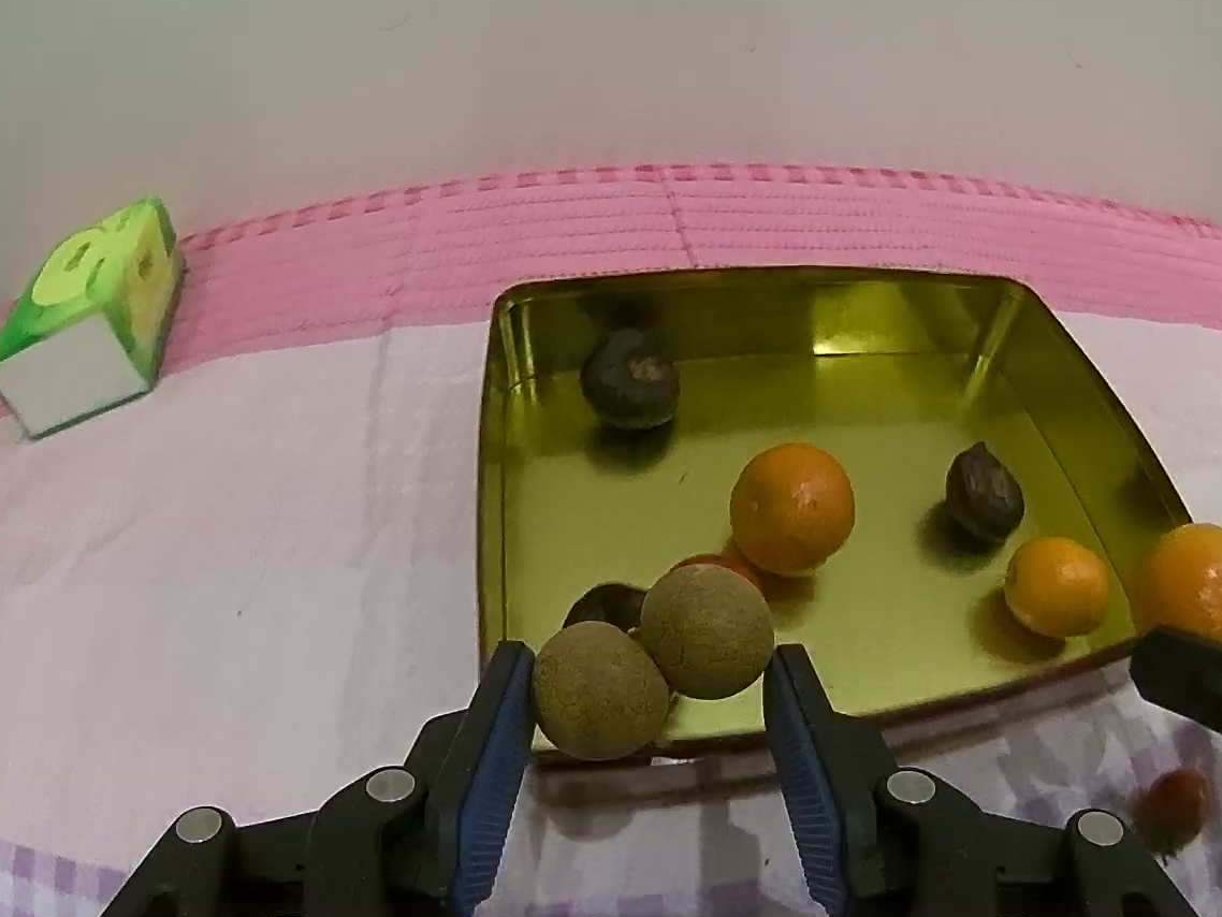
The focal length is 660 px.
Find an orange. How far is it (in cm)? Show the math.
Location: (790, 504)
Endpoints: (791, 442), (791, 576)
Apparent size = 576 - 442 = 134 px
Physical size ≈ 4.1 cm
Distance from the camera = focal length · physical size / apparent size = 660 · 4.1 / 134 = 20.2 cm
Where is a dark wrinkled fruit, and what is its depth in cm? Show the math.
Location: (629, 378)
Endpoints: (601, 343), (662, 425)
Apparent size = √((662 - 601)² + (425 - 343)²) = 102 px
Physical size ≈ 3.8 cm
Distance from the camera = focal length · physical size / apparent size = 660 · 3.8 / 102 = 24.6 cm
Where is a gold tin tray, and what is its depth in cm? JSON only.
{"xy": [886, 368], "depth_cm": 28.7}
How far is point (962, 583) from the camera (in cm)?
21.8
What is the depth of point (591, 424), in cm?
26.3
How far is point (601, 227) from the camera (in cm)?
35.7
